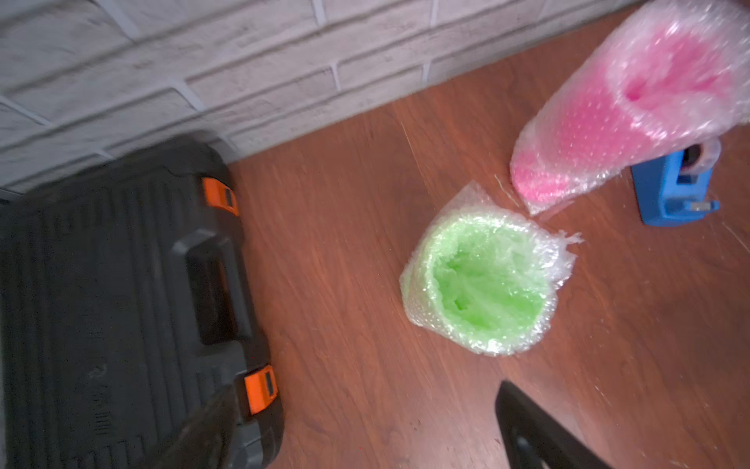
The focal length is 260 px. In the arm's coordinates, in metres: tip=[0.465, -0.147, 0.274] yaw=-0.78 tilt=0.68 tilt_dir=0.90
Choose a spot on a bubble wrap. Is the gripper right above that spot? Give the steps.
Bubble wrap: pixel (657, 92)
Going straight down, the gripper lands at: (388, 324)
Gap right in the image ≈ 0.236 m
Gap up in the image ≈ 0.188 m
Image right, in the arm's axes = (cos(yaw), sin(yaw)) = (cos(-0.78), sin(-0.78)) = (0.711, -0.703)
Image up, in the arm's axes = (-sin(yaw), cos(yaw)) = (0.703, 0.711)
Move = gap right × image right + gap up × image up = 0.236 × (0.711, -0.703) + 0.188 × (0.703, 0.711) = (0.300, -0.032) m
Target = tip + move = (0.465, -0.147) + (0.300, -0.032) = (0.765, -0.179) m
Length of the move = √(0.300² + (-0.032)²) = 0.302 m
Lined up (within 0.02 m)? 0.302 ≥ 0.02, so no
